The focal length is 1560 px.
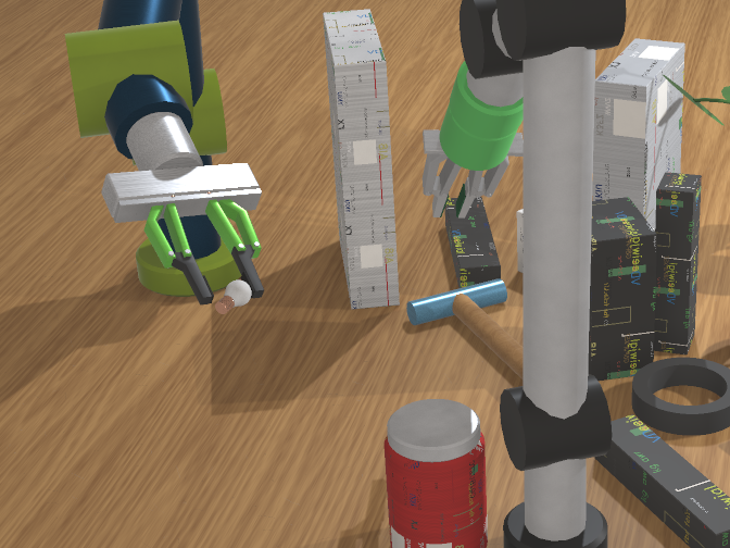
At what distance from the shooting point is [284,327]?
67.32 inches

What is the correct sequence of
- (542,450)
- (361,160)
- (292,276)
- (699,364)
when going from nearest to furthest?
1. (542,450)
2. (699,364)
3. (361,160)
4. (292,276)

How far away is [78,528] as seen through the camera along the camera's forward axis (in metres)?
1.40

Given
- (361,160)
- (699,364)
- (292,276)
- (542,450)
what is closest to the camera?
(542,450)

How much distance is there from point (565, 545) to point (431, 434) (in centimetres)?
14.4

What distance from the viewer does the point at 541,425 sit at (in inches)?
48.32

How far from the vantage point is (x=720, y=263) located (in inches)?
70.23

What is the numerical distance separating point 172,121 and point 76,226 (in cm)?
62.3

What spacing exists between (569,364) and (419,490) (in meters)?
0.17

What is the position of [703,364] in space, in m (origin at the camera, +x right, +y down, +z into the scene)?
(0.335, 0.090, 1.542)

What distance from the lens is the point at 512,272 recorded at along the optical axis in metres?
1.79

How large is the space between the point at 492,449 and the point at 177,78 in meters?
0.45

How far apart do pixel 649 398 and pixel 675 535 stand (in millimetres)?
186

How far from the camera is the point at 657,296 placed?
5.208 ft

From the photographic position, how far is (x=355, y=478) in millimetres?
1445

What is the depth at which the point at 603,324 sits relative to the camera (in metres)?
1.54

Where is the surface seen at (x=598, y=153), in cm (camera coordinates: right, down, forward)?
(26.8, -13.8, 179.2)

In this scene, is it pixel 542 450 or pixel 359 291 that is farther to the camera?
pixel 359 291

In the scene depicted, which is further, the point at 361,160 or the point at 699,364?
the point at 361,160

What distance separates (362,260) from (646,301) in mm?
333

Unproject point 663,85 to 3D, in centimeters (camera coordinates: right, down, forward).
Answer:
(34.3, -21.7, 179.1)

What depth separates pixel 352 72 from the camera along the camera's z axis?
1612 millimetres
